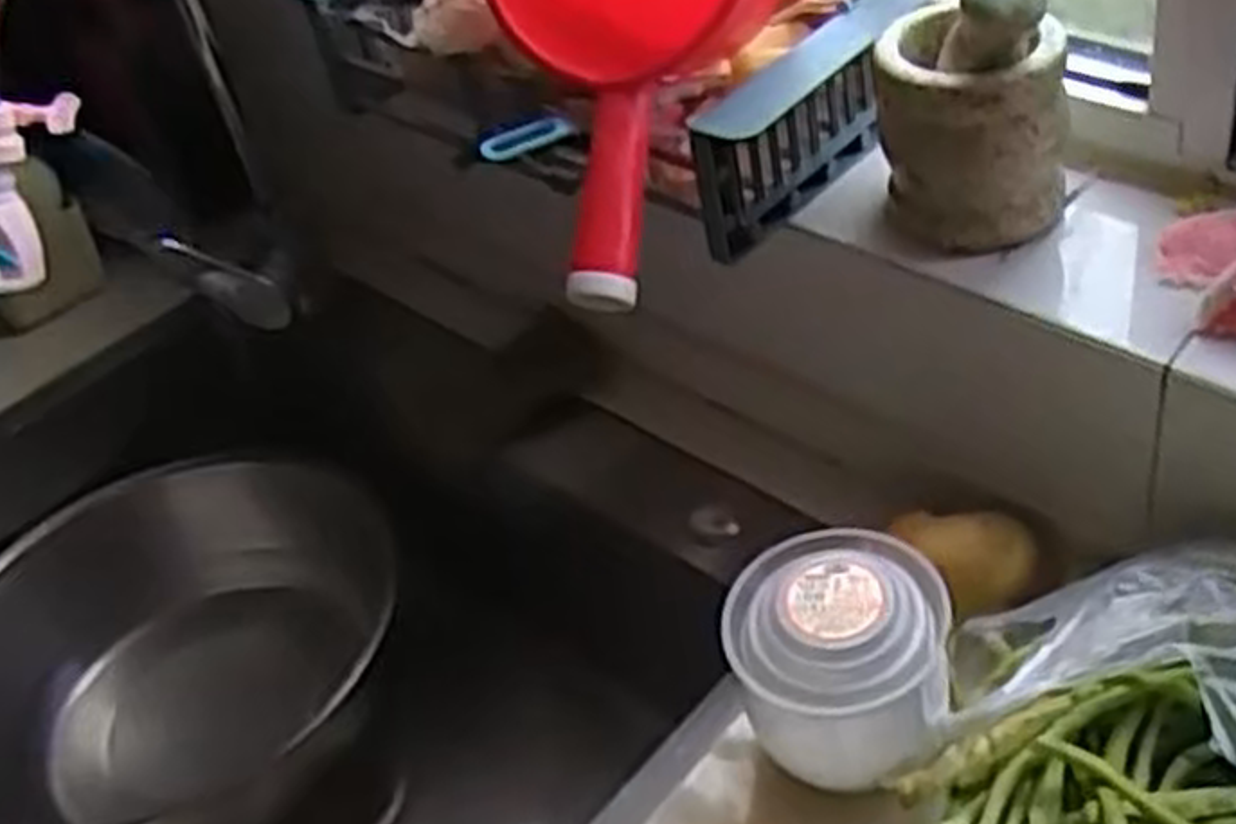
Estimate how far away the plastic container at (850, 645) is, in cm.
65.0
